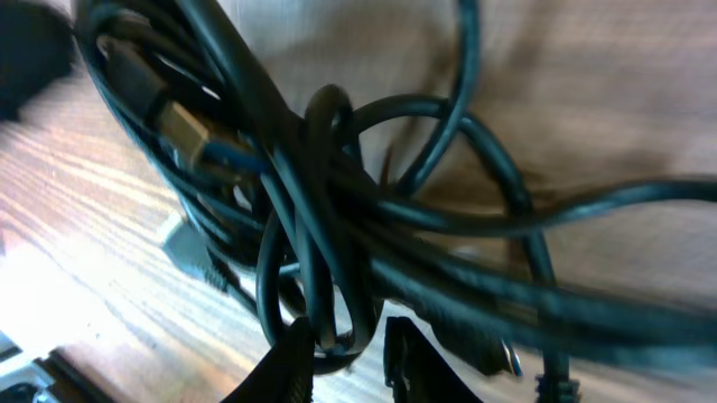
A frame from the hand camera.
**Question:** What depth does the camera see the surface at (31, 147) at?
**Answer:** Approximately 10.5 in

**Question:** What depth does the camera see the surface at (612, 122) at?
**Answer:** Approximately 3.4 in

**Question:** What depth does the camera see the surface at (372, 53) at?
**Answer:** Approximately 4.4 in

